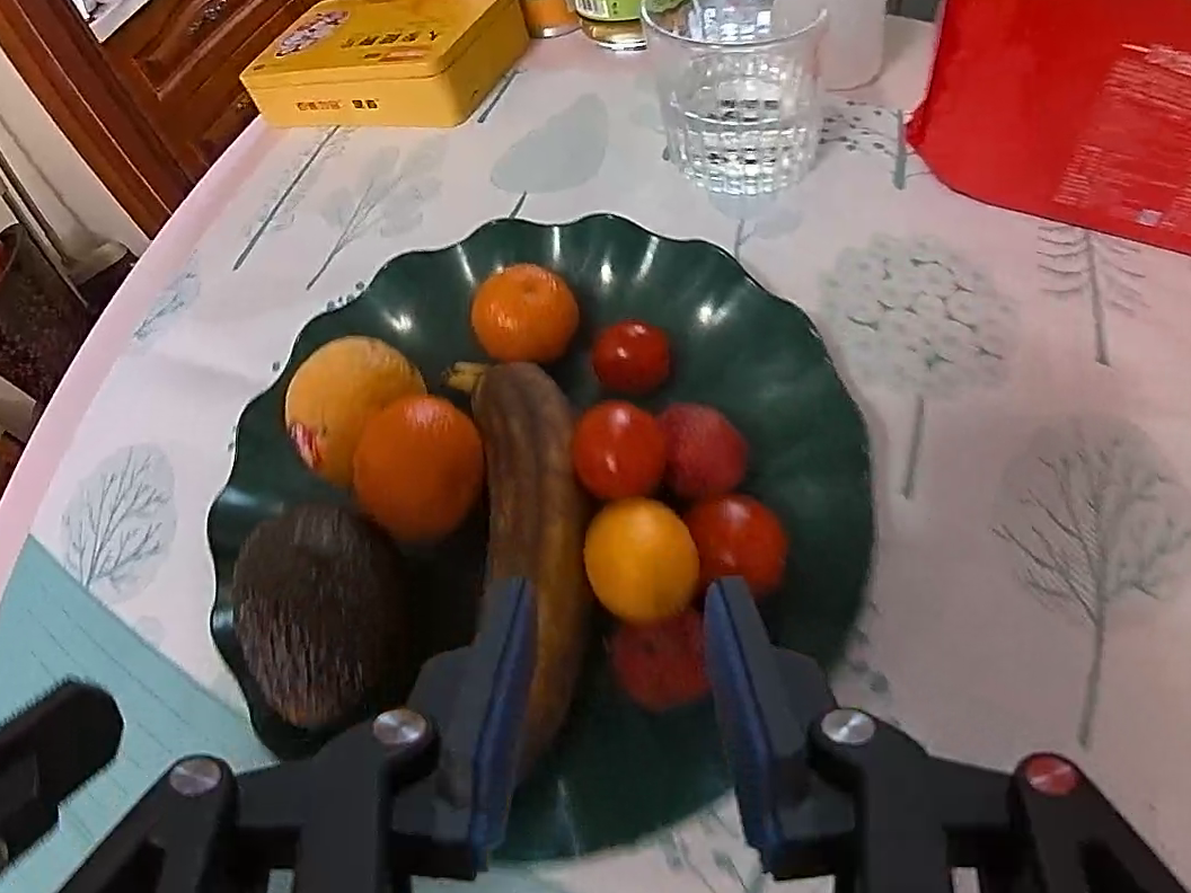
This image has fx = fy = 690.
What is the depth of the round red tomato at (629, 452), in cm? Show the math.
Physical size ≈ 2.8 cm
Edge pixels: (571, 452), (665, 452)
Size in pixels = 665 − 571 = 94 px
Distance from the camera = focal length × physical size ÷ size in pixels = 690 × 2.8 ÷ 94 = 20.6 cm
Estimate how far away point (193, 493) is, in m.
0.277
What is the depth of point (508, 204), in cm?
33.1
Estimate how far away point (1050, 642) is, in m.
0.193
